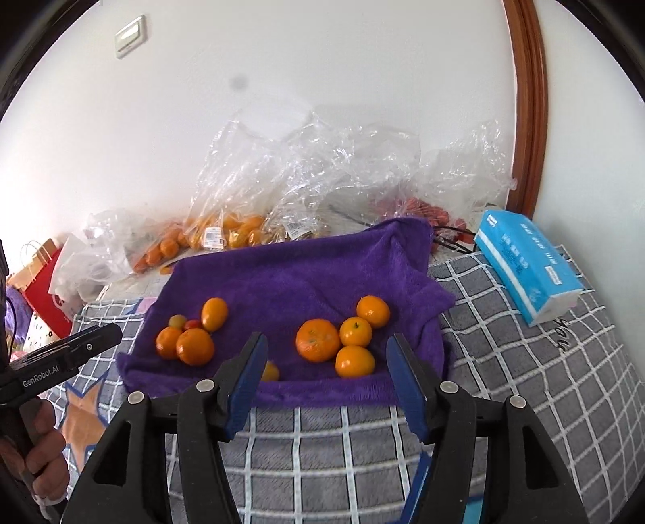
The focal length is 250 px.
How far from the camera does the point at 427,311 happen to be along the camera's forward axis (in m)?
0.215

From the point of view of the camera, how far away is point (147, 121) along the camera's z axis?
339 millimetres

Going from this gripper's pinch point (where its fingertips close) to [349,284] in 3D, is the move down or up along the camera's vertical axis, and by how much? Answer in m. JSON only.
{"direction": "up", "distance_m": 0.025}

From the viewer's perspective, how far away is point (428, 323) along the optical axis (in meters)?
0.211

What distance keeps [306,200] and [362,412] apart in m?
0.284

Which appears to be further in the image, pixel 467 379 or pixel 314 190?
pixel 314 190

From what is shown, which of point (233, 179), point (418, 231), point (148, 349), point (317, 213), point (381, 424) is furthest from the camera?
point (233, 179)

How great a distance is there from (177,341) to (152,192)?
15.82 inches

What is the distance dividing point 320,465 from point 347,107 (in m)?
0.493

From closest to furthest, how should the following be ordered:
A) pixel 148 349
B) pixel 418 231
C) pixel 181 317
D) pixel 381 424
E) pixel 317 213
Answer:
pixel 381 424, pixel 148 349, pixel 181 317, pixel 418 231, pixel 317 213

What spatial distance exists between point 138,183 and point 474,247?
681mm

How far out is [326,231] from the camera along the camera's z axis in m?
0.361

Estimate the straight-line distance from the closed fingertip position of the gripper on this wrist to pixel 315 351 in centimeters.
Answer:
9.6

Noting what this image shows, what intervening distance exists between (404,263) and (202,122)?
0.434m

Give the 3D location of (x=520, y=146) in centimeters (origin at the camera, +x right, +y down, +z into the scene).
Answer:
(41.6, -27.5, 35.8)

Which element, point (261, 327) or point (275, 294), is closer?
point (261, 327)

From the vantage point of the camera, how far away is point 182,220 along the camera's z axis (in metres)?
0.466

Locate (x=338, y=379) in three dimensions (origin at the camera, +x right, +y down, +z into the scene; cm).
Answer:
(0.9, 8.3, 18.5)

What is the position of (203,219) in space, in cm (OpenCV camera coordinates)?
(-22.9, -10.2, 41.2)

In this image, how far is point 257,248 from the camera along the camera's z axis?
341mm

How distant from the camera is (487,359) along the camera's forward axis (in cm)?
19.8

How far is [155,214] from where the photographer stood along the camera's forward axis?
47.3 cm

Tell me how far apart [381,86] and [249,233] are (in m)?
0.349

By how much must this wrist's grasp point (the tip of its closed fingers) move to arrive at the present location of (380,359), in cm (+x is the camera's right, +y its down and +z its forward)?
(4.9, 4.2, 8.8)

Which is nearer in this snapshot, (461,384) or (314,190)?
(461,384)

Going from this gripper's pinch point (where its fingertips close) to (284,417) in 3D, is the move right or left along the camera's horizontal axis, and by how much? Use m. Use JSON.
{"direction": "left", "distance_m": 0.039}

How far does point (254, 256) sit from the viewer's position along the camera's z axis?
341 millimetres
